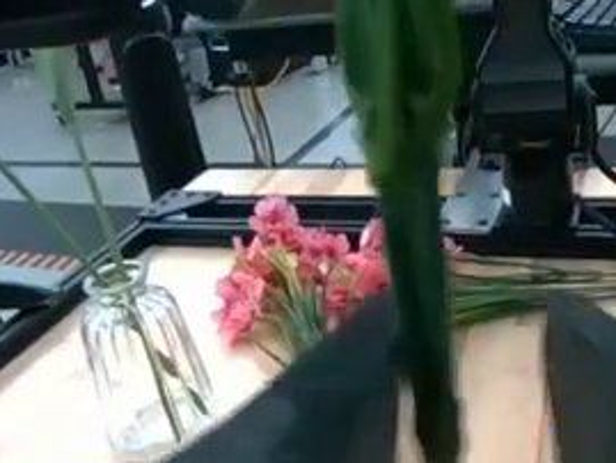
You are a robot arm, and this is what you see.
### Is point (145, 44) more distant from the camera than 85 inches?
no

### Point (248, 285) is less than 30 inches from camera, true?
yes

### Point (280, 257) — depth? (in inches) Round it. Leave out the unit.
21

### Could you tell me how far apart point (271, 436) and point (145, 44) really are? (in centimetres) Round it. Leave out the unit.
151

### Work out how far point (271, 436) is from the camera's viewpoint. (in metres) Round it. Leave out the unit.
0.07

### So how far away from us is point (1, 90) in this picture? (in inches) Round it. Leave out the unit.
204

